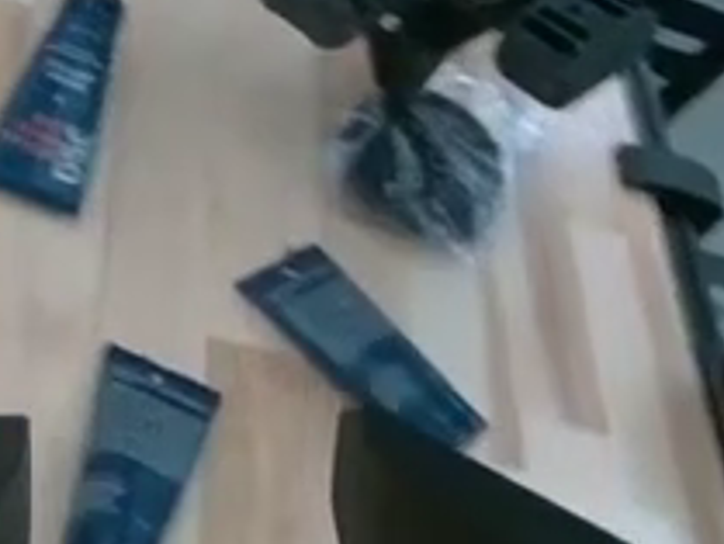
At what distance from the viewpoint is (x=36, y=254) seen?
0.410 meters

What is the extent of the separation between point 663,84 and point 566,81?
56.8cm

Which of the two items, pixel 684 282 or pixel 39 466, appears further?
pixel 684 282

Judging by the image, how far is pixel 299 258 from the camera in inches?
18.39

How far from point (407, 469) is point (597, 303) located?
0.459m

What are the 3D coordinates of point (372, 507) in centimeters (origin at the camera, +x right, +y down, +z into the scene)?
(0.1, 2.0, 9.8)

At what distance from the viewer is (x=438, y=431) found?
427 mm

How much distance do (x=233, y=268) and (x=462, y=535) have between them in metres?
0.375

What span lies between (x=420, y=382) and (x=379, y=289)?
0.202 ft

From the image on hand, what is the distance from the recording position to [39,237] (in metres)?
0.415

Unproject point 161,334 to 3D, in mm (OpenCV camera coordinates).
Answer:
(-75, 24, 418)

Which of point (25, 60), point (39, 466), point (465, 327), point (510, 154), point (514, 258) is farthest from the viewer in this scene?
point (510, 154)

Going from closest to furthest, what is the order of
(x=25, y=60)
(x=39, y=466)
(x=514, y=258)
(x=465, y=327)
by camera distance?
(x=39, y=466) < (x=25, y=60) < (x=465, y=327) < (x=514, y=258)

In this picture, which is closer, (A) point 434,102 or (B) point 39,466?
(B) point 39,466

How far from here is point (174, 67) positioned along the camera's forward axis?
19.68 inches

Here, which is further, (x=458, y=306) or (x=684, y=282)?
(x=684, y=282)

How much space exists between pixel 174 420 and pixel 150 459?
23 mm

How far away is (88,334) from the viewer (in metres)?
0.403

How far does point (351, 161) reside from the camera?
0.519 metres

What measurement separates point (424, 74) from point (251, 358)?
0.162 meters

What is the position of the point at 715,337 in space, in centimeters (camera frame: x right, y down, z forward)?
(15.5, 3.0, 55.9)

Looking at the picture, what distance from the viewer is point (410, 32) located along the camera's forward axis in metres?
0.478

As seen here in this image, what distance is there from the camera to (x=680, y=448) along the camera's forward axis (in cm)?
51.6
